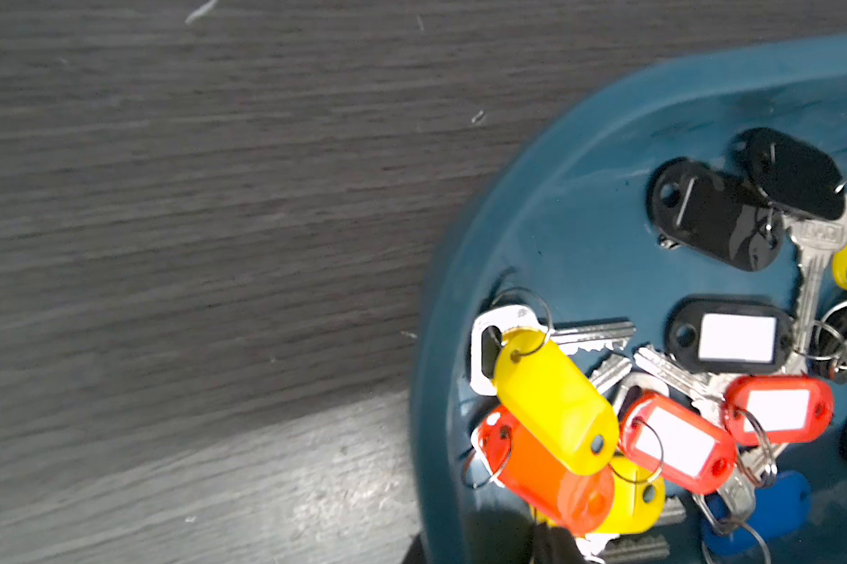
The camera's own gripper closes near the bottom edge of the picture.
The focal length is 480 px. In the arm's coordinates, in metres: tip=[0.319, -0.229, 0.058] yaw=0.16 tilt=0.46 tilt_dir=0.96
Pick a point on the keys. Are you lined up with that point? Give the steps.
Keys: at (676, 437)
Spot straight below the gripper: (430, 462)
Offset right in the picture ≈ 0.068 m
Offset up in the picture ≈ 0.005 m
Picture right, in the arm's axes = (cos(yaw), sin(yaw)) = (cos(0.16), sin(0.16)) = (0.987, 0.159)
Picture up, in the arm's axes = (-sin(yaw), cos(yaw)) = (-0.159, 0.987)
Move = offset right × picture right + offset up × picture up = 0.068 × (0.987, 0.159) + 0.005 × (-0.159, 0.987) = (0.066, 0.016) m
Target = tip + move = (0.319, -0.229) + (0.066, 0.016) = (0.385, -0.213) m
Length of the move = √(0.066² + 0.016²) = 0.068 m
Lined up (within 0.02 m)? 0.068 ≥ 0.02, so no
